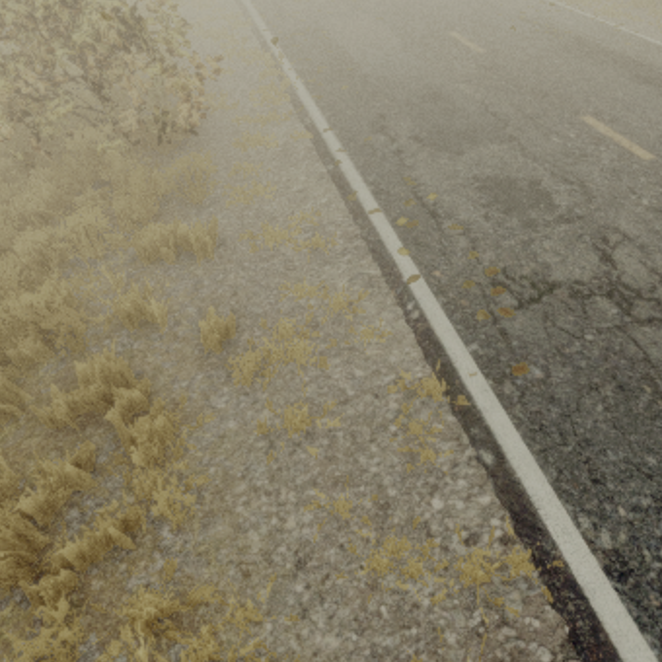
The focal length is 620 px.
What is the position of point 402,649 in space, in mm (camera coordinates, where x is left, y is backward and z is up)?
(-418, -3891, -1786)

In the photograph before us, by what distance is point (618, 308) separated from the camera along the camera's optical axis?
554cm

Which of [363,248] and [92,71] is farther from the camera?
[92,71]

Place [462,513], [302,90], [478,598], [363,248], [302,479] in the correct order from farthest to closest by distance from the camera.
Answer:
[302,90], [363,248], [302,479], [462,513], [478,598]

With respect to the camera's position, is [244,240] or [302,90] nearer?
[244,240]

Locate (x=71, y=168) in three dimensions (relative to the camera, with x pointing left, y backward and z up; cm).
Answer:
(349, -828, 223)

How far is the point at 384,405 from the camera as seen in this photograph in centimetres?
524

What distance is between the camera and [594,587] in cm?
389

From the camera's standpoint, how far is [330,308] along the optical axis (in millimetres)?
6208

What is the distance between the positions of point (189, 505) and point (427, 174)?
16.5ft

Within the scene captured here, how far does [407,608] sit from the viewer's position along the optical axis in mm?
4053

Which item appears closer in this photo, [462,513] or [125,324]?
[462,513]

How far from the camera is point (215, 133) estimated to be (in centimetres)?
968

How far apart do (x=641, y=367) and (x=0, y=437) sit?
17.3 feet

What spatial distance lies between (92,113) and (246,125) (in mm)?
2500

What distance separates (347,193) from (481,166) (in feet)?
5.84

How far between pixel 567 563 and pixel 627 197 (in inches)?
179

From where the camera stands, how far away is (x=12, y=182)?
9.19 m

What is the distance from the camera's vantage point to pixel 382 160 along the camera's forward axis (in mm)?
8168

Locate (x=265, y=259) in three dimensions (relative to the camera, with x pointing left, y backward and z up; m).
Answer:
(0.72, -6.92, 0.83)

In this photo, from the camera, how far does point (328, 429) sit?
16.8 feet

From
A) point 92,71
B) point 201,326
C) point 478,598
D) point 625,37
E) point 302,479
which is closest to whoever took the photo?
point 478,598

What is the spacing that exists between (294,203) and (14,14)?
4219 mm
